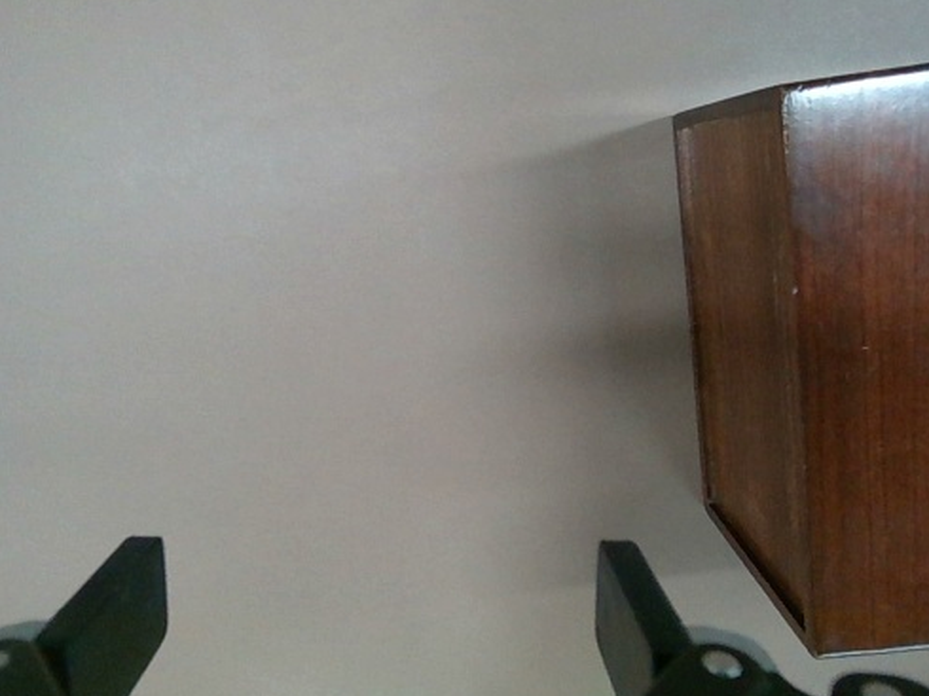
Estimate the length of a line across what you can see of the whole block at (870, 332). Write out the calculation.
Actual span ≈ 33.8 cm
Edges: (849, 77), (896, 645)
Span in the image = sqrt((896 - 849)^2 + (645 - 77)^2) = 570 px
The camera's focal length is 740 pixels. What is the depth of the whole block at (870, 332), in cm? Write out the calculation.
Depth = focal length * actual span / span in the image = 740 * 33.8 / 570 = 43.9 cm
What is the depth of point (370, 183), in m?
0.624
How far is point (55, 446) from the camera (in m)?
0.676
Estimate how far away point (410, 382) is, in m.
0.651
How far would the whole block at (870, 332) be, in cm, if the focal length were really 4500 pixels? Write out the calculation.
Depth = focal length * actual span / span in the image = 4500 * 33.8 / 570 = 266.8 cm
